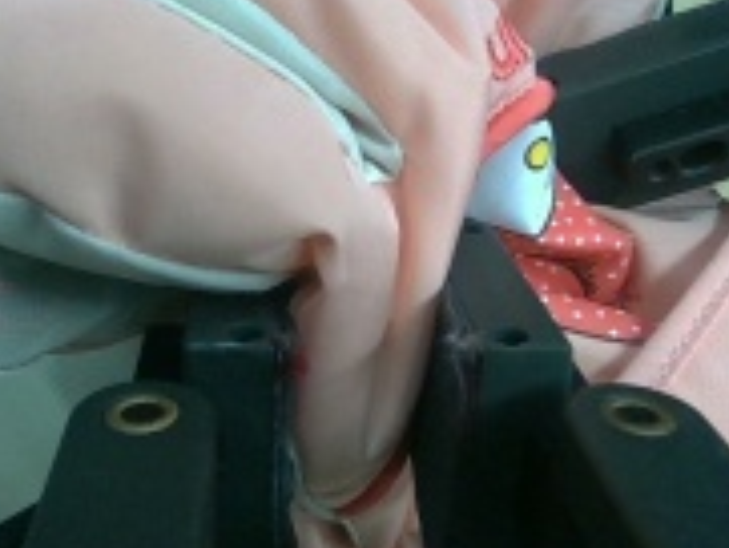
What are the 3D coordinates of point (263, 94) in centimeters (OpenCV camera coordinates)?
(-0.8, -1.4, 6.9)

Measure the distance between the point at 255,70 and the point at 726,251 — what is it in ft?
0.20

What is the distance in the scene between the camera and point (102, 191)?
6.8 centimetres

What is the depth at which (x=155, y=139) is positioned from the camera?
0.07 m

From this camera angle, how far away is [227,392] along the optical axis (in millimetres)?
76

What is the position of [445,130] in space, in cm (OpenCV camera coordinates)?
(0.7, -1.2, 7.6)

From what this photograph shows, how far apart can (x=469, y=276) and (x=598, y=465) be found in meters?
0.03

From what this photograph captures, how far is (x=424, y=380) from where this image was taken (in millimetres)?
85

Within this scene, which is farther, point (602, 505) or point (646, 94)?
point (646, 94)

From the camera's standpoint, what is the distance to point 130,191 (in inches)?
2.68

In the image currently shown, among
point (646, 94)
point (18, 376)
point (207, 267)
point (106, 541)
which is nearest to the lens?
point (106, 541)

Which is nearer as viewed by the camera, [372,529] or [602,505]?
[602,505]

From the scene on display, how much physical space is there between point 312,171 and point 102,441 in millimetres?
27

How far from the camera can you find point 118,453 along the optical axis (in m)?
0.07

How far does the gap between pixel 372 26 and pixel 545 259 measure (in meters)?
0.04

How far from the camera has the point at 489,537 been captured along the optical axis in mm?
79

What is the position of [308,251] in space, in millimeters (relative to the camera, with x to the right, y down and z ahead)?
(-5, -2, 76)

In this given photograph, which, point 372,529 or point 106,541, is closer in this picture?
point 106,541

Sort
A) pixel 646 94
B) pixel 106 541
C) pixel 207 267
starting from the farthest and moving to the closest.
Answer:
pixel 646 94 > pixel 207 267 > pixel 106 541

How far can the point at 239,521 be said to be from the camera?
0.260ft

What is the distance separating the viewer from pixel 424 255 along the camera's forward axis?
7.9 centimetres

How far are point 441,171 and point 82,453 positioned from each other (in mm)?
38

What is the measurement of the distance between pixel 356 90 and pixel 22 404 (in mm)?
227
